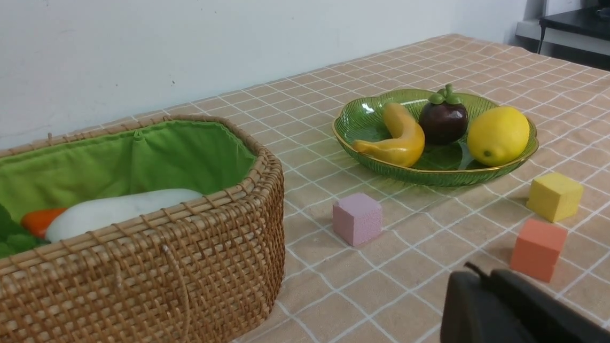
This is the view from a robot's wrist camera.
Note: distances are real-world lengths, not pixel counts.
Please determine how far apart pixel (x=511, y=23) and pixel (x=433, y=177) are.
104.1 centimeters
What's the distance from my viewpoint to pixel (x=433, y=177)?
52.6 centimeters
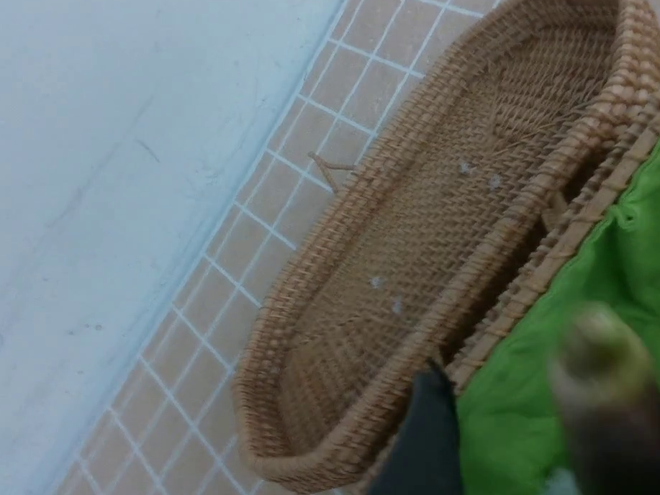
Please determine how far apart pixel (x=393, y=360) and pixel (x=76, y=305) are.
33.1 centimeters
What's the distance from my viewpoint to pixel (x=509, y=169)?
35.2 centimeters
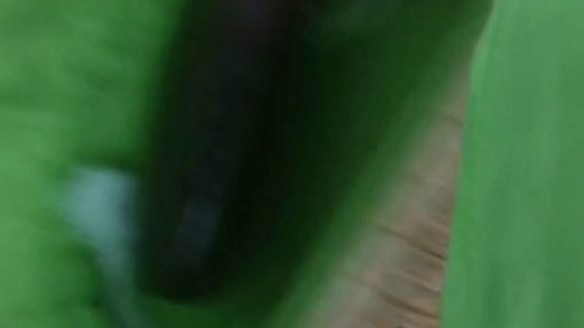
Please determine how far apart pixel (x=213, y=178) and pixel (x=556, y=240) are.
23.3 centimeters
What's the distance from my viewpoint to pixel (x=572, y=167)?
9.2 centimeters
